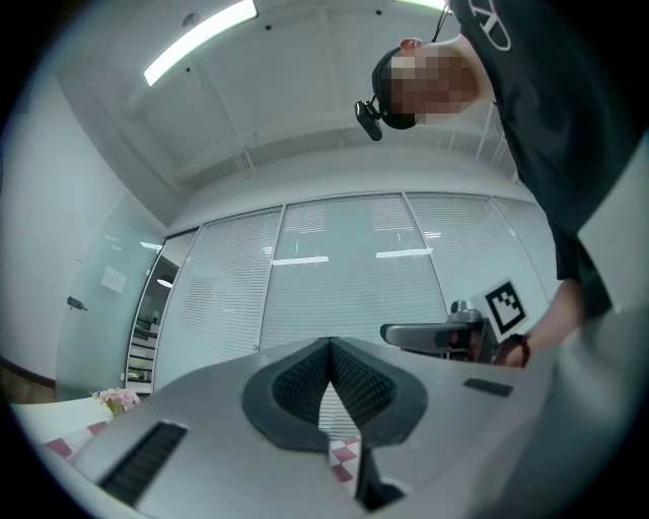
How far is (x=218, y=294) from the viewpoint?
1014 mm

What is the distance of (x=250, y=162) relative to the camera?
1561 mm

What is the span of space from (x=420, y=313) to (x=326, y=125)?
206.0cm

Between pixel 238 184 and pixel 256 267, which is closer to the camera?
pixel 256 267

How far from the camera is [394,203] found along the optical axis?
1161 mm

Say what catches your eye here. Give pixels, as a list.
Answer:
- table (346, 459)

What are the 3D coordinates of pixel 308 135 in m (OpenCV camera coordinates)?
(-0.214, -1.638, 1.663)

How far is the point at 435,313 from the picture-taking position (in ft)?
2.346

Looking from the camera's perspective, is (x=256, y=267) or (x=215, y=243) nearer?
(x=256, y=267)

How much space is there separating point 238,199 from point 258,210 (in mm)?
451

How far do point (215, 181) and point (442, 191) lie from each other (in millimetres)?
3124

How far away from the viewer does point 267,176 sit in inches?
67.36

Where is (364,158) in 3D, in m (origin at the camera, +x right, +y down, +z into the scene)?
(0.460, -1.197, 1.569)

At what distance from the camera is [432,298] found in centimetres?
75.9

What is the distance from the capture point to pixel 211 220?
1472mm

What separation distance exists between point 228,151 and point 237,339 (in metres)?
2.267

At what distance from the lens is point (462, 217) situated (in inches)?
39.15

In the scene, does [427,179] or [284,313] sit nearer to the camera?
[284,313]
